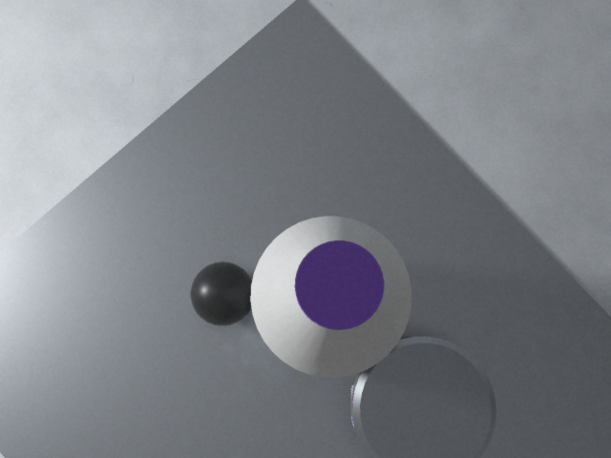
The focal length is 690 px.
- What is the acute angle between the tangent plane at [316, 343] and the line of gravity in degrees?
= 26
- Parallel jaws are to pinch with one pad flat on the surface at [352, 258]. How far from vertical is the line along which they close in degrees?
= 0
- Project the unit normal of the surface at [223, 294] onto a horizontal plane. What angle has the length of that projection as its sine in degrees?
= 9
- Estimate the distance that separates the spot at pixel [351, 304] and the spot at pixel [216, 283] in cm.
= 19.3
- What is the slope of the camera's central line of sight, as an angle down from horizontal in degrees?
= 81
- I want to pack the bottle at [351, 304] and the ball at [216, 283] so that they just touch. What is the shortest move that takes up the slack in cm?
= 0.8
